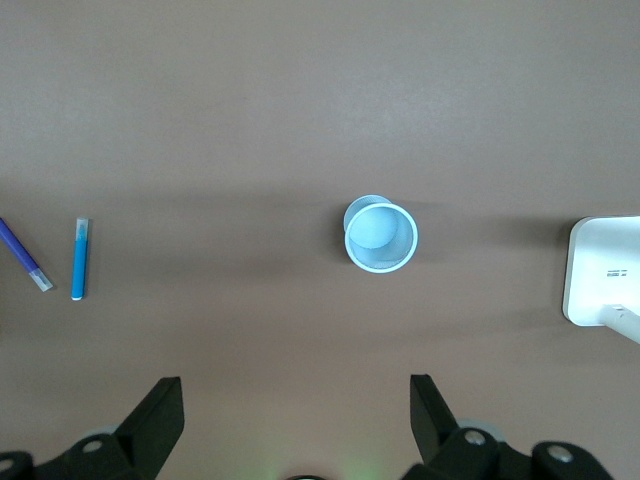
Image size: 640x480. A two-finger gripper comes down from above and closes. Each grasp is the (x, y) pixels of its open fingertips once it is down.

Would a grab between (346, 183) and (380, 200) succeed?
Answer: No

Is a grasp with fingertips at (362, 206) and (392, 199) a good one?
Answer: No

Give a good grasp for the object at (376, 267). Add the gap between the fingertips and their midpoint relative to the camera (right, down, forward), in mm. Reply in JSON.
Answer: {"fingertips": [[376, 279], [377, 246]], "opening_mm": 47, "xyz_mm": [73, 29, 517]}

